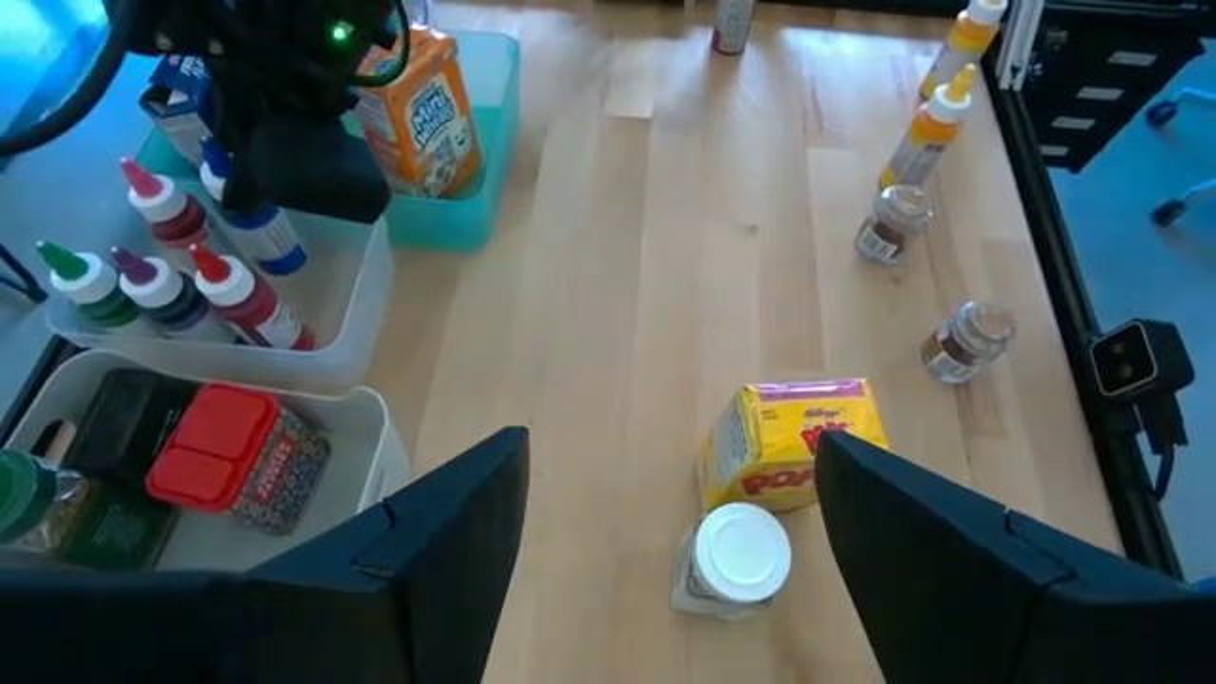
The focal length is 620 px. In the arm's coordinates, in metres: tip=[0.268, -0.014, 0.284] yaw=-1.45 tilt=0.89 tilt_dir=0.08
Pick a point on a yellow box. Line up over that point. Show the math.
Yellow box: pixel (757, 453)
Spot straight below the gripper: (607, 634)
Gap right in the picture ≈ 0.066 m
Gap up in the picture ≈ 0.068 m
Picture right, in the arm's axes = (cos(yaw), sin(yaw)) = (cos(-1.45), sin(-1.45)) = (0.121, -0.993)
Picture up, in the arm's axes = (-sin(yaw), cos(yaw)) = (0.993, 0.121)
Move = gap right · picture right + gap up · picture up = 0.066 · (0.121, -0.993) + 0.068 · (0.993, 0.121) = (0.076, -0.057) m
Target = tip + move = (0.268, -0.014) + (0.076, -0.057) = (0.344, -0.071) m
Distance to move = √(0.076² + (-0.057)²) = 0.095 m
Lined up before the move (within 0.02 m)? 0.095 ≥ 0.02, so no
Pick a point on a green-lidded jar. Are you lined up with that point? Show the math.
Green-lidded jar: pixel (78, 521)
Spot straight below the gripper: (607, 634)
Gap right in the picture ≈ -0.272 m
Gap up in the picture ≈ 0.043 m
Picture right, in the arm's axes = (cos(yaw), sin(yaw)) = (cos(-1.45), sin(-1.45)) = (0.121, -0.993)
Picture up, in the arm's axes = (-sin(yaw), cos(yaw)) = (0.993, 0.121)
Move = gap right · picture right + gap up · picture up = -0.272 · (0.121, -0.993) + 0.043 · (0.993, 0.121) = (0.010, 0.275) m
Target = tip + move = (0.268, -0.014) + (0.010, 0.275) = (0.278, 0.261) m
Distance to move = √(0.010² + 0.275²) = 0.275 m
Lined up (within 0.02 m)? 0.275 ≥ 0.02, so no
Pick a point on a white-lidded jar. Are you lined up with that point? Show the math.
White-lidded jar: pixel (736, 557)
Spot straight below the gripper: (607, 634)
Gap right in the picture ≈ 0.055 m
Gap up in the picture ≈ 0.022 m
Picture right, in the arm's axes = (cos(yaw), sin(yaw)) = (cos(-1.45), sin(-1.45)) = (0.121, -0.993)
Picture up, in the arm's axes = (-sin(yaw), cos(yaw)) = (0.993, 0.121)
Move = gap right · picture right + gap up · picture up = 0.055 · (0.121, -0.993) + 0.022 · (0.993, 0.121) = (0.029, -0.052) m
Target = tip + move = (0.268, -0.014) + (0.029, -0.052) = (0.297, -0.066) m
Distance to move = √(0.029² + (-0.052)²) = 0.060 m
Lined up (within 0.02 m)? 0.060 ≥ 0.02, so no
